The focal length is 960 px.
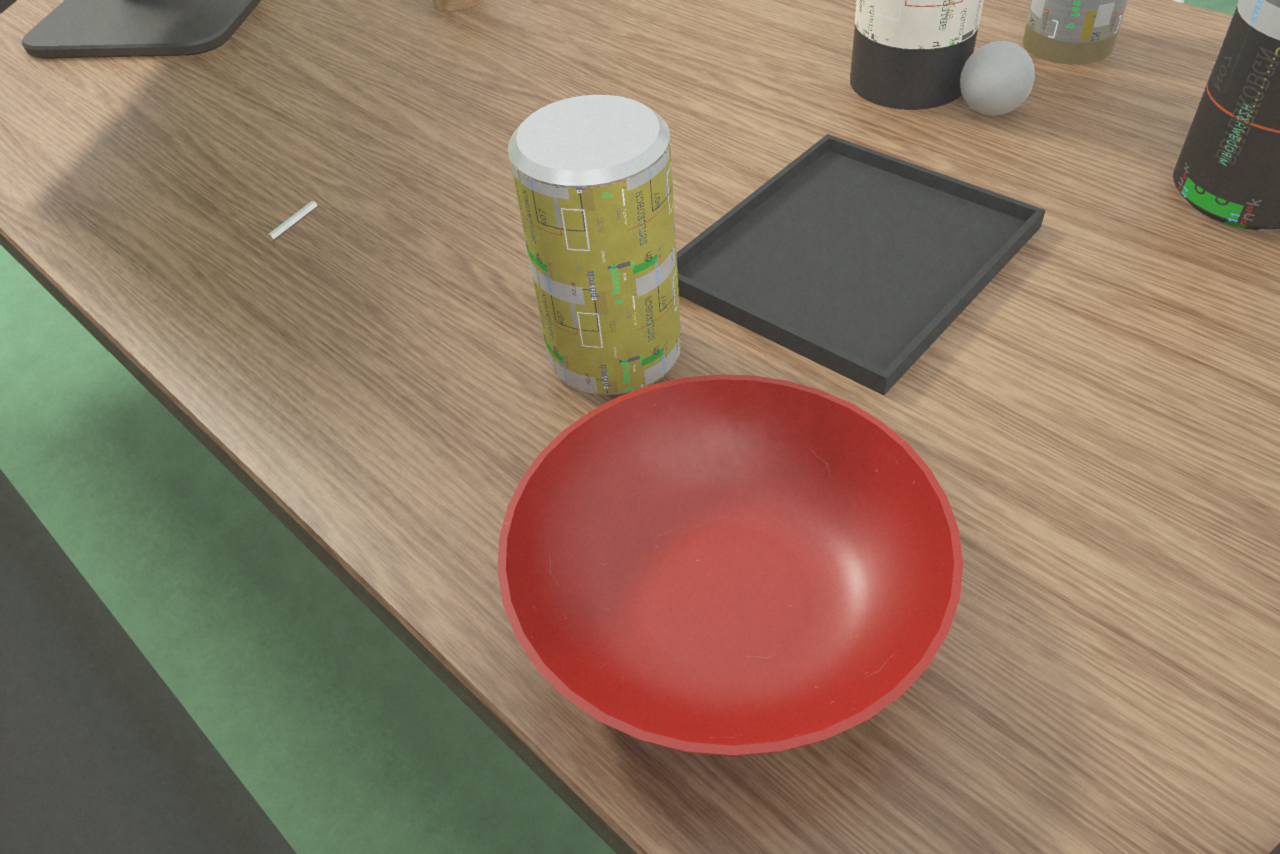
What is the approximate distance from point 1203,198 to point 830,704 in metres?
0.366

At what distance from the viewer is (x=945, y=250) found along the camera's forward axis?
50.9 centimetres

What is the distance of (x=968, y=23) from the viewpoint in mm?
580

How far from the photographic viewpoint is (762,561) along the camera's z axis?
383 mm

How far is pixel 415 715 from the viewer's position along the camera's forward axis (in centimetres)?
107.9

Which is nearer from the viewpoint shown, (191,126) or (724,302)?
(724,302)

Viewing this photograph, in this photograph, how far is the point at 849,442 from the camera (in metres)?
0.386

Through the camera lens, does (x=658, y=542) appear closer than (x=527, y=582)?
No

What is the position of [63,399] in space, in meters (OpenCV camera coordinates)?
(-0.884, -0.042, 1.479)

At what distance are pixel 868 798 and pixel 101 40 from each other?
778mm

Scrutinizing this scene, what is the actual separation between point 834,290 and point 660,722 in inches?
10.12

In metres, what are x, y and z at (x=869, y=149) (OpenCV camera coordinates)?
(0.134, -0.163, 0.565)

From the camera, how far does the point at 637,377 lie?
44.7 centimetres

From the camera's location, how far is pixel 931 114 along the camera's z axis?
0.607 metres

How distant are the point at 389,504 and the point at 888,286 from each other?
0.881 feet

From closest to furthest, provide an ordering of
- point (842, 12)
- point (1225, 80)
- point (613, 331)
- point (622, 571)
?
point (622, 571) → point (613, 331) → point (1225, 80) → point (842, 12)

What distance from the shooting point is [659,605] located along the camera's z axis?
0.373 meters
